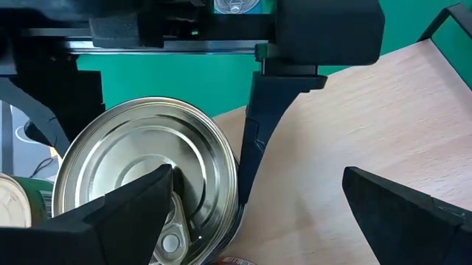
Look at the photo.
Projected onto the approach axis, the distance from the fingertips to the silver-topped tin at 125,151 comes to 1.1 cm.
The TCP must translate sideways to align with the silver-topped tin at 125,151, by 6.6 cm left.
